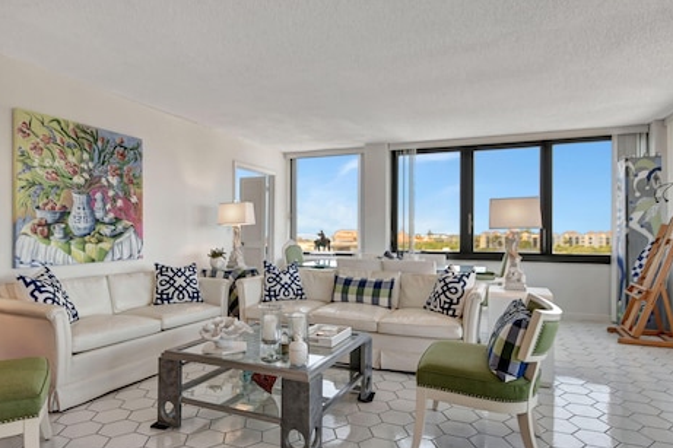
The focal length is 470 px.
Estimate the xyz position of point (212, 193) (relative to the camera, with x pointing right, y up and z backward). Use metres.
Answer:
(-1.57, 0.39, -5.86)

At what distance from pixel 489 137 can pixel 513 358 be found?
479 centimetres

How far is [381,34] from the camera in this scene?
10.1 ft

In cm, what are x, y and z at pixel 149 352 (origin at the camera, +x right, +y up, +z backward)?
(-147, -100, -366)

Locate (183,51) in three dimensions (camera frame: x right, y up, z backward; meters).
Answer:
(-1.11, 1.25, -3.34)

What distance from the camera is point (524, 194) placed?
6419 millimetres

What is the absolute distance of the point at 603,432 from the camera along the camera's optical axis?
2763 mm

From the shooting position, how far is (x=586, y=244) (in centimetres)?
626

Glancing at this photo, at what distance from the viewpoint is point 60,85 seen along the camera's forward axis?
3.89m

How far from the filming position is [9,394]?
6.52ft

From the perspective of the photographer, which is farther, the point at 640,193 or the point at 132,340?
the point at 640,193

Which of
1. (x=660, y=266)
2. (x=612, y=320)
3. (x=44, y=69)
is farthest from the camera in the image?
(x=612, y=320)

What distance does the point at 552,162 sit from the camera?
637cm

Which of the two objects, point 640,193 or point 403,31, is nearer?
point 403,31

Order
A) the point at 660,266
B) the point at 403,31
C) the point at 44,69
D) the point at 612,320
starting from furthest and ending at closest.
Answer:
the point at 612,320, the point at 660,266, the point at 44,69, the point at 403,31

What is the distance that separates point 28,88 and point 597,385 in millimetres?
4954

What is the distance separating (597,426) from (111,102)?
183 inches

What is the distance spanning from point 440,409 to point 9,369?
2.43 m

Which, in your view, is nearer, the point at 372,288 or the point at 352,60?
the point at 352,60

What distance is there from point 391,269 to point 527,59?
2.42 meters

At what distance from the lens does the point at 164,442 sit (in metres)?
2.54

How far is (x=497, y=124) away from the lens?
5.72m

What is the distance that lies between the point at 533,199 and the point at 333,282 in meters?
1.98
